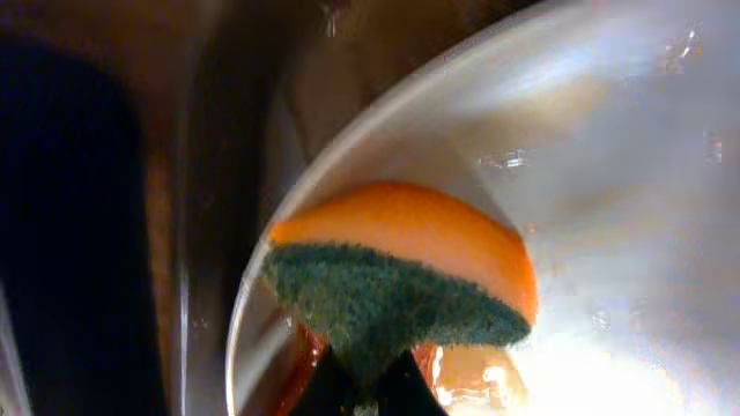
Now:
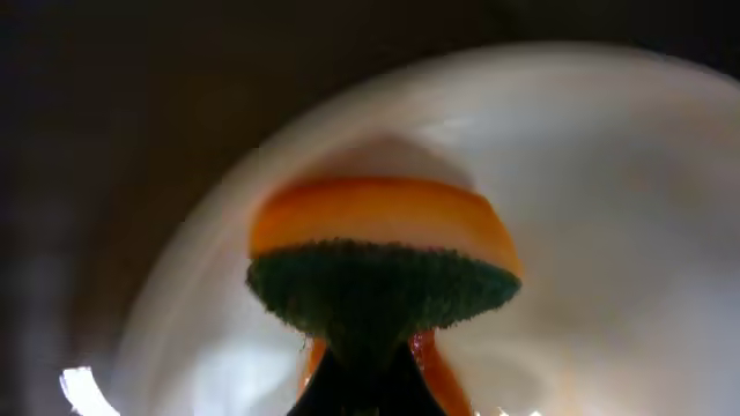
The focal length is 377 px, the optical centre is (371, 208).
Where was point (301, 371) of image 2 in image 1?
out of view
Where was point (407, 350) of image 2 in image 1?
on the gripper
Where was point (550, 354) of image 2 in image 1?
out of view
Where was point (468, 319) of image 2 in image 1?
moved
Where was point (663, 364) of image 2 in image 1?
out of view
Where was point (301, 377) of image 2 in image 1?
out of view
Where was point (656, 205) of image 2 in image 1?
out of view
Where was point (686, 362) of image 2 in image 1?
out of view
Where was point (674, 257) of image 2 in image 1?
out of view
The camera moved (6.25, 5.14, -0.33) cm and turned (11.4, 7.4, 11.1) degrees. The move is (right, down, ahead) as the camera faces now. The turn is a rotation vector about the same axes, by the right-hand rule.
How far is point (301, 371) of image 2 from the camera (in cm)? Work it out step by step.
In image 1: out of view, so can't triangulate
Estimated depth ≈ 10.3 cm
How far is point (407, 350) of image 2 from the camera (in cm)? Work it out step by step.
In image 1: it moves with the camera, so can't triangulate
Estimated depth ≈ 7.8 cm
